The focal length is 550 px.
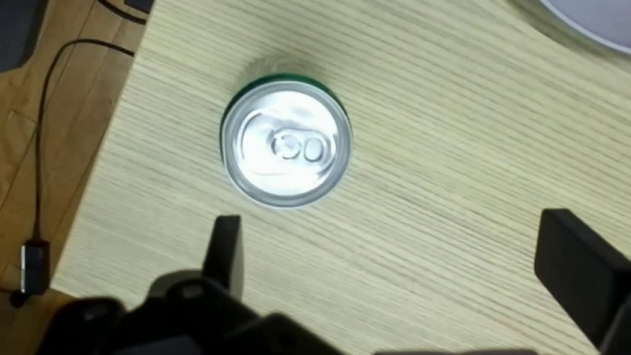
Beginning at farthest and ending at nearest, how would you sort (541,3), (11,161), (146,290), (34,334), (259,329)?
(34,334) → (11,161) → (146,290) → (541,3) → (259,329)

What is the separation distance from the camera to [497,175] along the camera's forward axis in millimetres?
345

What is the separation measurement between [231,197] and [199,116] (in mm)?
53

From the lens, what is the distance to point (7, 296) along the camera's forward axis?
1.150 meters

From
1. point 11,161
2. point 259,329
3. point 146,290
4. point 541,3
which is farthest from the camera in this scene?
point 11,161

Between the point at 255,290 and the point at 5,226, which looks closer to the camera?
the point at 255,290

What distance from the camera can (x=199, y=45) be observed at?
1.021ft

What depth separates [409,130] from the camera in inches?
13.14

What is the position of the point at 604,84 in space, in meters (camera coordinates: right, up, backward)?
(0.168, 0.055, -0.332)

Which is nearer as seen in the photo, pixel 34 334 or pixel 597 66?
pixel 597 66

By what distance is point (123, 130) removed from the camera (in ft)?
1.061

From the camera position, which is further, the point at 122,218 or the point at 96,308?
the point at 122,218

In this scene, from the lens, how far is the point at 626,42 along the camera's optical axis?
12.66 inches

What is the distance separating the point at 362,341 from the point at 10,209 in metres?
0.975

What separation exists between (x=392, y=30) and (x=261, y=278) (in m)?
0.174

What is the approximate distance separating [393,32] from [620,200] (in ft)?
0.588

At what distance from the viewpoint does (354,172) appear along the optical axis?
1.113 ft

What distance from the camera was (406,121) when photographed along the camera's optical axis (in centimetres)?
33.2

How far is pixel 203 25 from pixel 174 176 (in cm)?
9.2

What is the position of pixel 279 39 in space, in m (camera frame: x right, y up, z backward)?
(-0.021, 0.079, -0.313)

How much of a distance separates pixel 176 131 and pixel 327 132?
13.3cm

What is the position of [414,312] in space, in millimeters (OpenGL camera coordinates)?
(65, -90, -371)

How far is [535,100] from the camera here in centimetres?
33.3
